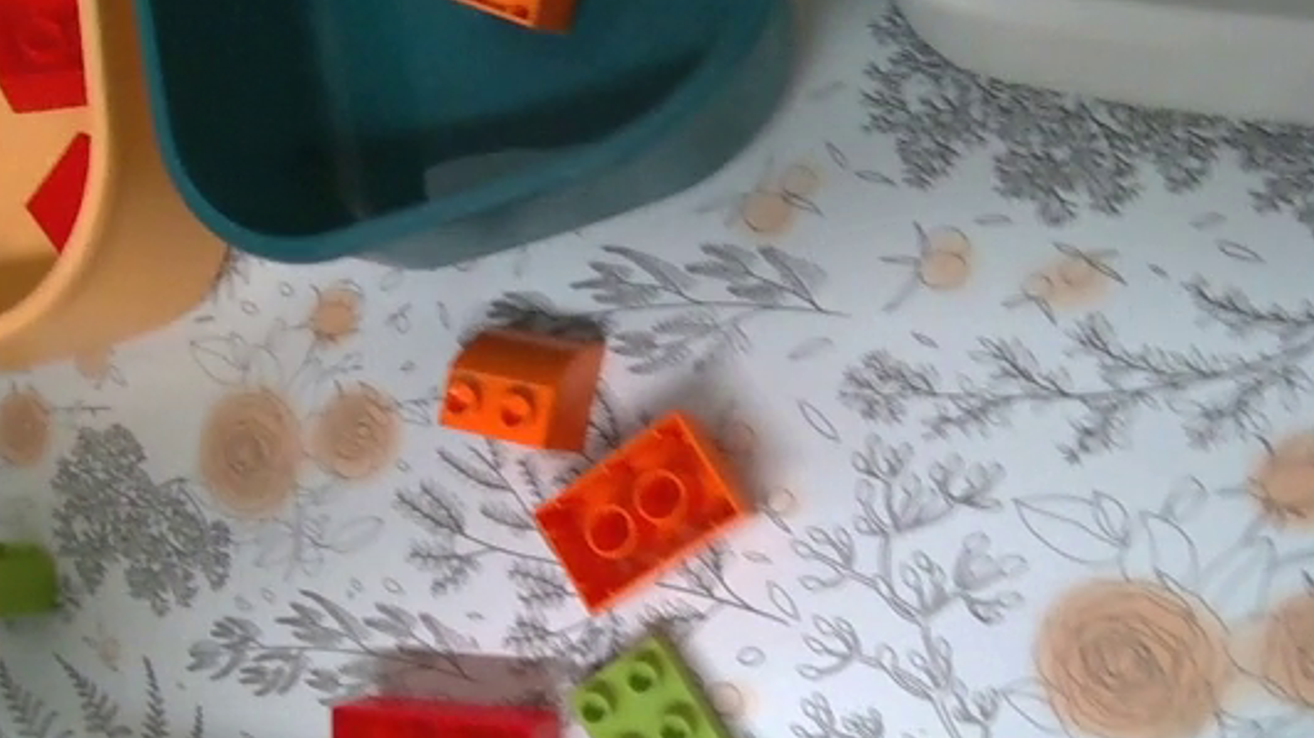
[request] Suppose the image is cut in two down the middle and only the left piece is saved. Is the part of the dark teal bowl at (344, 112) in the saved piece?
[reply] yes
[request] Turning the camera which way, right or left, would fail to move the dark teal bowl at (344, 112) toward the centre of the frame?
[reply] right
